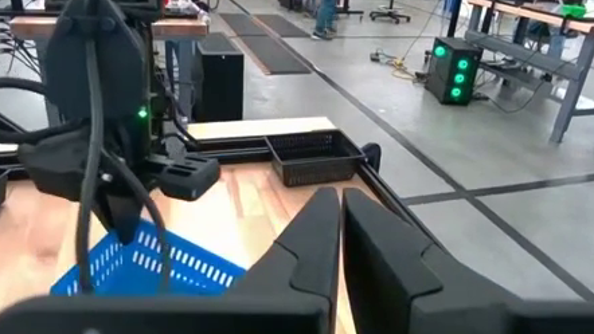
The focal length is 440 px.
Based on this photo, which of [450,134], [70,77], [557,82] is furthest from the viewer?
[557,82]

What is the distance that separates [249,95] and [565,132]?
243.2 cm

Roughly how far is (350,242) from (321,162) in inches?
25.70

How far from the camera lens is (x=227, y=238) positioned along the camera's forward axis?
0.619m

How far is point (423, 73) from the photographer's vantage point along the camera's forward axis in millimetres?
4375

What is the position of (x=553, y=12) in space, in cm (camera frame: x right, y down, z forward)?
(190.1, -114.7, 313.5)

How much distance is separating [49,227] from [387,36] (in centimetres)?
553.4

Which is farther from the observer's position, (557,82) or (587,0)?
(557,82)

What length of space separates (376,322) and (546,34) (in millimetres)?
4400

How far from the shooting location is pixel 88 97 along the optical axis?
298 mm

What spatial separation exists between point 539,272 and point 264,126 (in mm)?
1590

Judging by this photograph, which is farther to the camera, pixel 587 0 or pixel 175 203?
pixel 587 0

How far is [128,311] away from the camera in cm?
3.6

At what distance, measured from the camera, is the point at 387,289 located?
0.230 feet

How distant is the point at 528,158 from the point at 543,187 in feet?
1.289

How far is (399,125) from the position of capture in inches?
128.97

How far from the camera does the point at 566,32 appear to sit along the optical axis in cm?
337.5

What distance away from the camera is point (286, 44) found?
4.999 meters

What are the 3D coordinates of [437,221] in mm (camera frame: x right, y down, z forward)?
(705, 274, 2202)

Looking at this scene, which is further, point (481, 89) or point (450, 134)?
point (481, 89)

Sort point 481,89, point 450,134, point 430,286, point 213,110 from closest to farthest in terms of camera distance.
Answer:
point 430,286 → point 213,110 → point 450,134 → point 481,89

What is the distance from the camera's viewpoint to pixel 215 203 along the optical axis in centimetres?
69.2

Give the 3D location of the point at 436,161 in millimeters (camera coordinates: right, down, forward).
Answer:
(890, -38, 2784)
